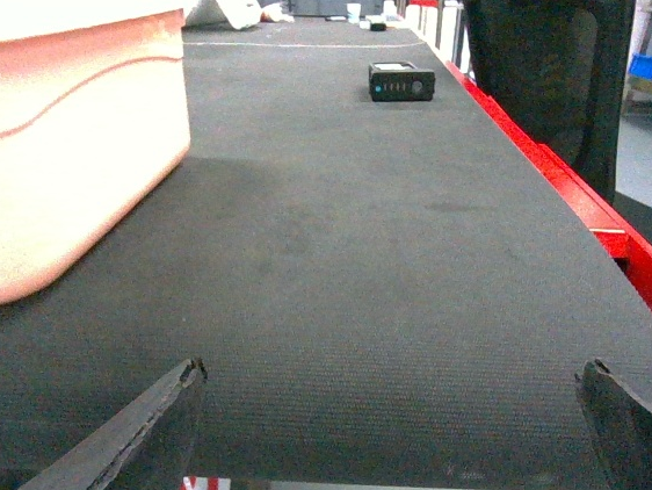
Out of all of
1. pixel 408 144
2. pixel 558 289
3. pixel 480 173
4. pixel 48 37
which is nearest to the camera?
pixel 48 37

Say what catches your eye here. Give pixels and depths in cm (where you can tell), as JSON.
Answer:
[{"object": "box", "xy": [62, 131], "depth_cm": 26.7}, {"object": "black office chair", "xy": [549, 62]}]

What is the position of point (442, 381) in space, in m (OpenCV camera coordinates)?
(0.058, 0.068, 0.228)

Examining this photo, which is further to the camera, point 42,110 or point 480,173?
point 480,173

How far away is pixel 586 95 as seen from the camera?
0.808m

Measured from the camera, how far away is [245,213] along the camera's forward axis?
38.3 cm

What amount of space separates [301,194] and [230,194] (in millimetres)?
63

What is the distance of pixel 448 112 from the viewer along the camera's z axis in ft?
2.272

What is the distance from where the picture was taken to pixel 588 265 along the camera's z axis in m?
0.304

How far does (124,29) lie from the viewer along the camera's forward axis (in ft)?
1.022

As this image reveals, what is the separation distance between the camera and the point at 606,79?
75.1 cm

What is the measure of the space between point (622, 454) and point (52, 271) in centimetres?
29.2

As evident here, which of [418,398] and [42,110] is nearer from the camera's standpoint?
[418,398]

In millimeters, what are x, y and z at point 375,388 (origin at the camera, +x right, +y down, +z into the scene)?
(24, 71, 227)

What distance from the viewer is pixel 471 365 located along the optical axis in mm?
233

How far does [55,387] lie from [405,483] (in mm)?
179

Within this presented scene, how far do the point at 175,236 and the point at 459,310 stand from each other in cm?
21.0

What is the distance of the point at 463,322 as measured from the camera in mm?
258
